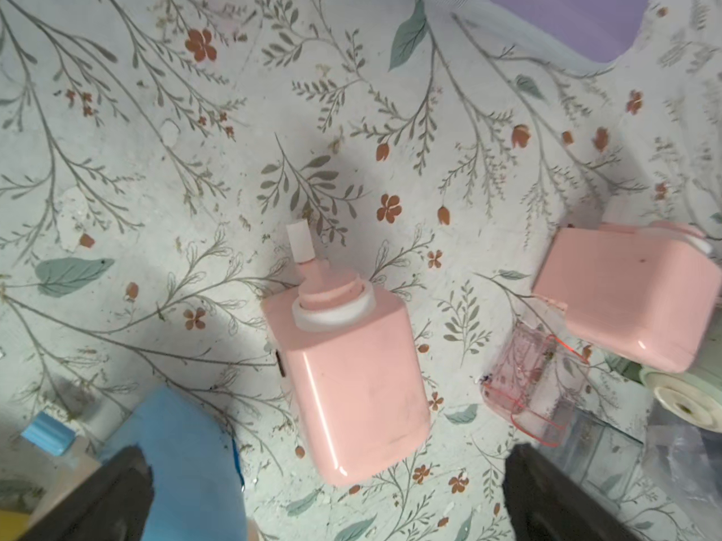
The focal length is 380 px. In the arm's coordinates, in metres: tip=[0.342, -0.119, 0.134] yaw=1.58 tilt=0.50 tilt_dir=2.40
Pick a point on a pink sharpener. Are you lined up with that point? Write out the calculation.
Pink sharpener: pixel (348, 378)
Spot straight below the gripper: (291, 381)
Error right in the picture ~ 0.020 m
Error up in the picture ~ 0.000 m
Picture right, in the arm's axes = (cos(yaw), sin(yaw)) = (cos(1.58), sin(1.58)) = (-0.009, 1.000)
Picture up, in the arm's axes = (-sin(yaw), cos(yaw)) = (-1.000, -0.009)
Move = error right * picture right + error up * picture up = 0.020 * (-0.009, 1.000) + 0.000 * (-1.000, -0.009) = (0.000, 0.020) m
New position = tip + move = (0.342, -0.119) + (0.000, 0.020) = (0.342, -0.099) m
Distance to move = sqrt(0.000**2 + 0.020**2) = 0.02000 m
Lined up (within 0.02 m)? 0.02000 >= 0.02, so no
